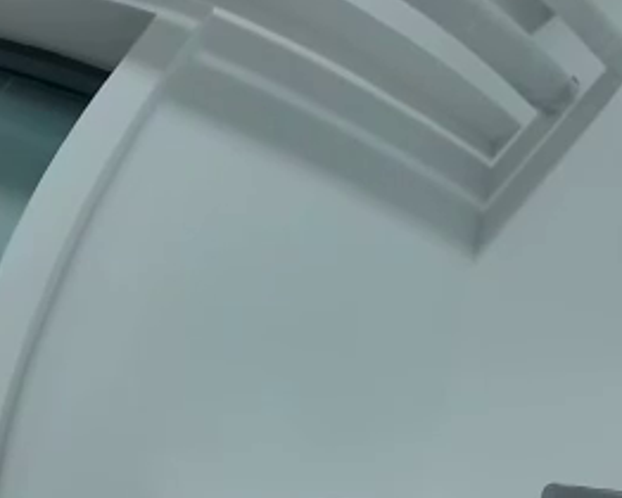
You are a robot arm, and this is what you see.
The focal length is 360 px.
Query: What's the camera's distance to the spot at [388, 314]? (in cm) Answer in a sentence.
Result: The spot at [388, 314] lies at roughly 83.9 centimetres from the camera.
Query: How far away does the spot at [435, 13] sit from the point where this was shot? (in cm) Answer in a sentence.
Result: The picture puts the spot at [435, 13] at a depth of 83.2 centimetres.
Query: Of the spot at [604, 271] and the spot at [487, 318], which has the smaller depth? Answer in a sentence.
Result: Of the spot at [604, 271] and the spot at [487, 318], the camera is closer to the spot at [604, 271].
